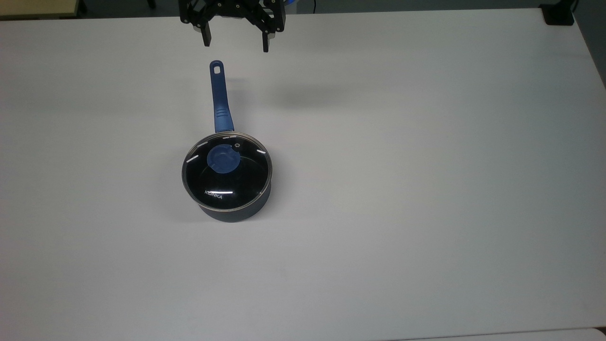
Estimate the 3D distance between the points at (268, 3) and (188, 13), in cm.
11.8
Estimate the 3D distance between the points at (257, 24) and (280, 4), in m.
0.044
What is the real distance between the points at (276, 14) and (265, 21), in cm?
3.8
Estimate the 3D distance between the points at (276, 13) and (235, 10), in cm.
5.9
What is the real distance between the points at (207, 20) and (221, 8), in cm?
3.7
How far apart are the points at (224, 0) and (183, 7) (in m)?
0.063
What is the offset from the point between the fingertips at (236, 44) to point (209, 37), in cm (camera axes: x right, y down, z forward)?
-4.2, -0.9, -0.6
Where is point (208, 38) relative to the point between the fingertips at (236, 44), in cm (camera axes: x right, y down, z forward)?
-4.3, -0.8, -0.6
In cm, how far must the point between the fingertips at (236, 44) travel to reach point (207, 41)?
4.5
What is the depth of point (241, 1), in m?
0.578
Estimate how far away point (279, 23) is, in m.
0.604
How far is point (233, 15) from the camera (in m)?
0.600
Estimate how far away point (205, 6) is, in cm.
60.9
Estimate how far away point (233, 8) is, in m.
0.590
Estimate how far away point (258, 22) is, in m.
0.600
